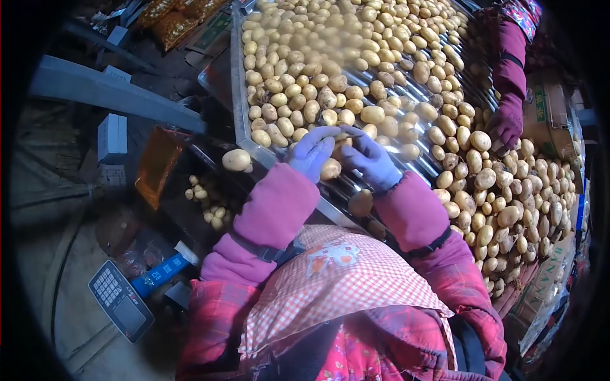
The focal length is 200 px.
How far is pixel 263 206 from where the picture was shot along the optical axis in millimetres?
249

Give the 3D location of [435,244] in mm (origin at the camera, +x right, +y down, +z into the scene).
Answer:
(212, 83, 268)

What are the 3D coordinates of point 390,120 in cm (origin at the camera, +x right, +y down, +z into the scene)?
(17.9, -16.2, 37.9)

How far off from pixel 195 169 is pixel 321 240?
595 millimetres

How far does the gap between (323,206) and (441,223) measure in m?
0.22

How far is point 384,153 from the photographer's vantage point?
290 mm

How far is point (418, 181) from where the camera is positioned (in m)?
0.27

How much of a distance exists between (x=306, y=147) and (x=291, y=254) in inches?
6.93

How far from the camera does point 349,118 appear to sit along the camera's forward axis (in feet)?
1.25

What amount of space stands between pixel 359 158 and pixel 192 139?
122.6cm

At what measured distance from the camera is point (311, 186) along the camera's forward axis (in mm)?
276

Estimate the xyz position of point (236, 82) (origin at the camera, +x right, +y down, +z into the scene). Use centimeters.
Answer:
(-17.0, -26.3, 38.3)

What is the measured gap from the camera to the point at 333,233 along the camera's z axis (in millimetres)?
364

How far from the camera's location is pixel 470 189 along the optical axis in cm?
37.0

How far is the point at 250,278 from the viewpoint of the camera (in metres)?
0.26

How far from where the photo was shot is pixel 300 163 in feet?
0.87

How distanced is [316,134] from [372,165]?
0.10 metres

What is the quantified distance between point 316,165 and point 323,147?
0.092 feet
